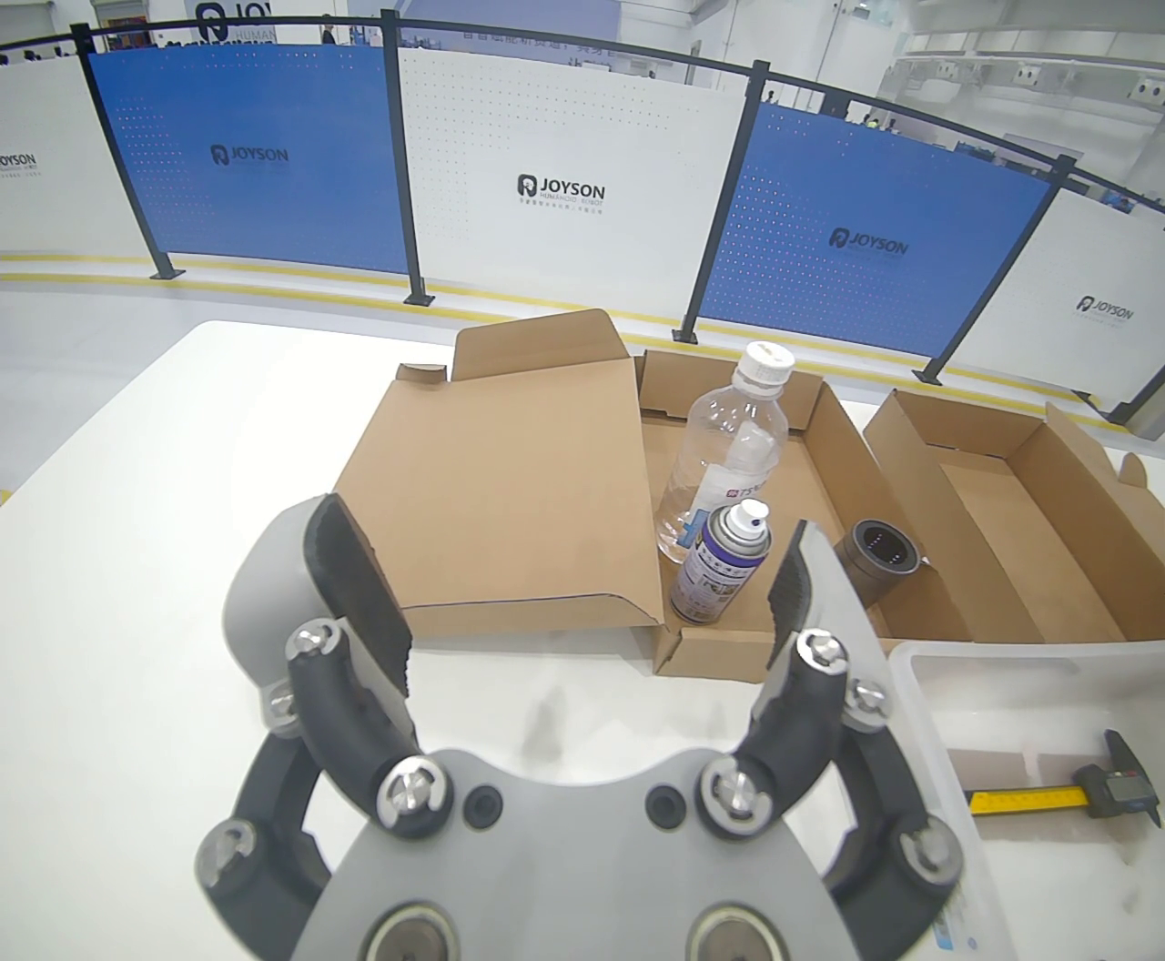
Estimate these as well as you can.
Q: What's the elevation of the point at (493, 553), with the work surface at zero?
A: About 36 millimeters
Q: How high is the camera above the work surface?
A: About 301 millimeters
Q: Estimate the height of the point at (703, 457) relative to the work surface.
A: About 115 millimeters
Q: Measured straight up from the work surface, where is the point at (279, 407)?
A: About 0 millimeters
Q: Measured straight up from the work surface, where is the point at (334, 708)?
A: About 225 millimeters
